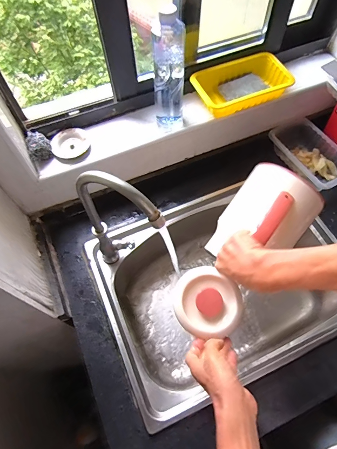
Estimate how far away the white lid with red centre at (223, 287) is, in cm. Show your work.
Opposite edges: (207, 265), (207, 340)
True span ≈ 13.3 cm
Apparent span = 340 − 265 = 75 px
Focal length ≈ 300 px
Depth = focal length × true span / apparent span = 300 × 13.3 / 75 = 53.2 cm
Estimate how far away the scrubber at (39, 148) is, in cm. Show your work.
Opposite edges: (38, 131), (38, 161)
True span ≈ 6.3 cm
Apparent span = 161 − 131 = 30 px
Depth = focal length × true span / apparent span = 300 × 6.3 / 30 = 63.0 cm
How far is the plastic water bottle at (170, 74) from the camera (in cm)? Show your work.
Opposite edges: (169, 3), (169, 131)
True span ≈ 25.4 cm
Apparent span = 131 − 3 = 128 px
Depth = focal length × true span / apparent span = 300 × 25.4 / 128 = 59.5 cm
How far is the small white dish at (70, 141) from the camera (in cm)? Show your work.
Opposite edges: (50, 143), (90, 143)
True span ≈ 8.9 cm
Apparent span = 90 − 50 = 40 px
Depth = focal length × true span / apparent span = 300 × 8.9 / 40 = 66.8 cm
